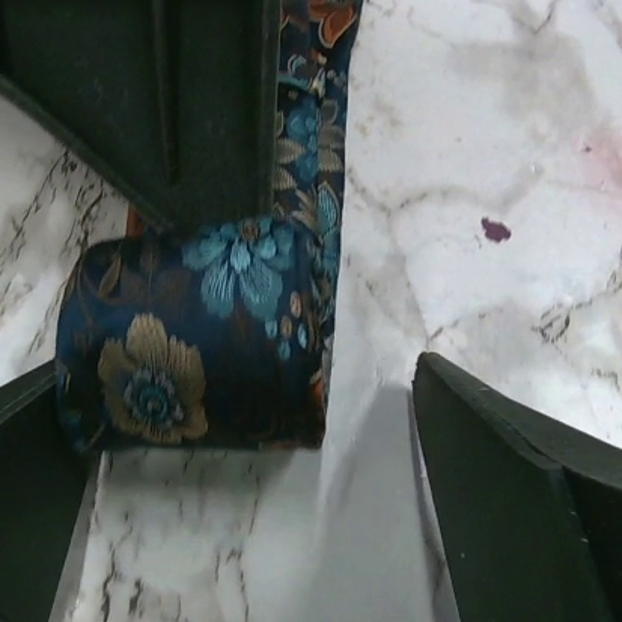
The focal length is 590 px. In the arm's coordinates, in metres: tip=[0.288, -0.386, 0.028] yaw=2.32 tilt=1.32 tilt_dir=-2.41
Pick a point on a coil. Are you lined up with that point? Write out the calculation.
Coil: pixel (193, 336)
Spot straight below the gripper: (253, 378)
Offset right in the image ≈ -0.012 m
Offset up in the image ≈ -0.008 m (as if seen from straight overhead; perspective puts the point's pixel above the landing spot)
Image right, in the arm's axes = (cos(yaw), sin(yaw)) = (cos(2.32), sin(2.32)) = (-0.681, 0.732)
Image up, in the arm's axes = (-sin(yaw), cos(yaw)) = (-0.732, -0.681)
Move = offset right × image right + offset up × image up = -0.012 × (-0.681, 0.732) + (-0.008) × (-0.732, -0.681) = (0.014, -0.003) m
New position = tip + move = (0.288, -0.386) + (0.014, -0.003) = (0.302, -0.389) m
Distance to move = √(0.014² + (-0.003)²) = 0.014 m
Lined up (within 0.02 m)? 0.014 < 0.02, so yes
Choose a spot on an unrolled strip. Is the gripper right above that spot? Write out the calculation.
Unrolled strip: pixel (315, 77)
Spot straight below the gripper: (253, 378)
Offset right in the image ≈ 0.016 m
Offset up in the image ≈ 0.088 m
Image right, in the arm's axes = (cos(yaw), sin(yaw)) = (cos(2.32), sin(2.32)) = (-0.681, 0.732)
Image up, in the arm's axes = (-sin(yaw), cos(yaw)) = (-0.732, -0.681)
Move = offset right × image right + offset up × image up = 0.016 × (-0.681, 0.732) + 0.088 × (-0.732, -0.681) = (-0.075, -0.048) m
New position = tip + move = (0.288, -0.386) + (-0.075, -0.048) = (0.213, -0.434) m
Distance to move = √((-0.075)² + (-0.048)²) = 0.089 m
Lined up (within 0.02 m)? 0.089 ≥ 0.02, so no
